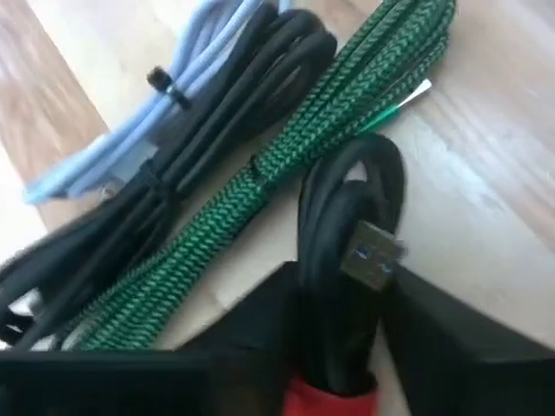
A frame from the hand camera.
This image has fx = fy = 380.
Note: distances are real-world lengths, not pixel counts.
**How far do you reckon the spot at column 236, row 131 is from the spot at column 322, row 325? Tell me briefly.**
Best guess: 6.3 cm.

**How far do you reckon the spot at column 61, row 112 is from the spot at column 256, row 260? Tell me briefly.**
Best guess: 11.0 cm.

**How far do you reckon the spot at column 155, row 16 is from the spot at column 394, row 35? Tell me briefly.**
Best guess: 10.0 cm.

